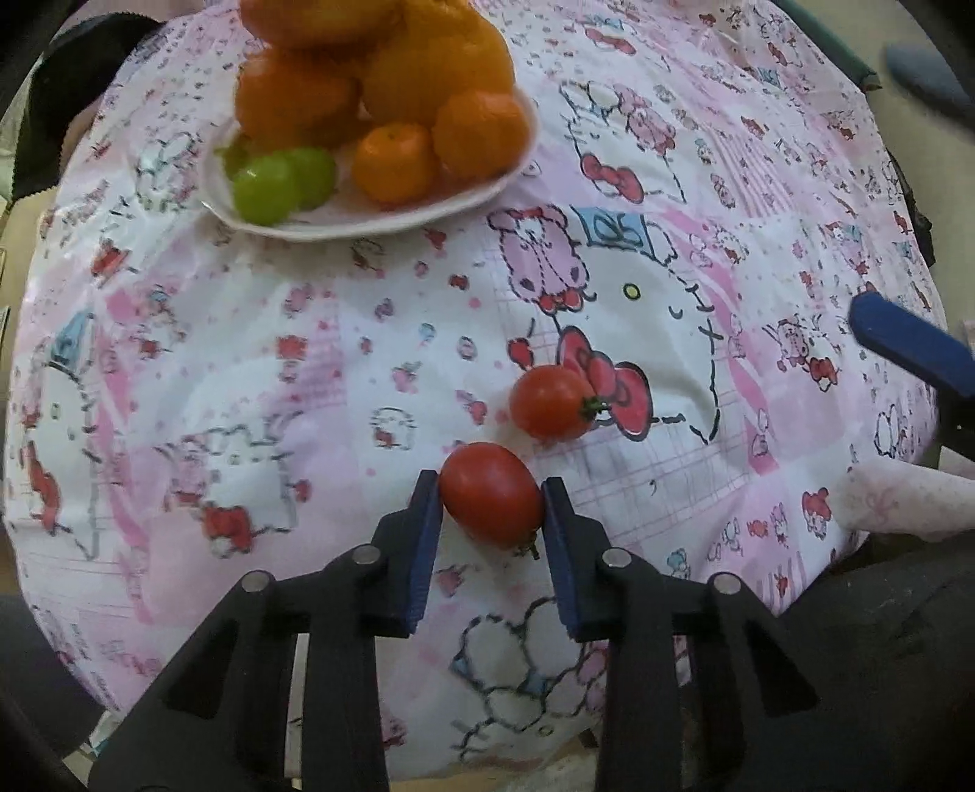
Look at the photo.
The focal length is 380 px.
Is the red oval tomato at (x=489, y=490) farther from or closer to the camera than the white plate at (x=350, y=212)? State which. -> closer
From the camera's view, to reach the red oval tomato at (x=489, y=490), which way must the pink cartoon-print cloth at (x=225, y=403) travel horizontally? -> right
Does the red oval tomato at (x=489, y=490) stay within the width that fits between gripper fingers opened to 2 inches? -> yep
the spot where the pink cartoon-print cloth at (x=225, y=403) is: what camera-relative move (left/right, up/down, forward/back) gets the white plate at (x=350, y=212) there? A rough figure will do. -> left: 2 inches, down: 4 inches, back: 1 inch
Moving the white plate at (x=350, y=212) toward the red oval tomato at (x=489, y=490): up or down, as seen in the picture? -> down
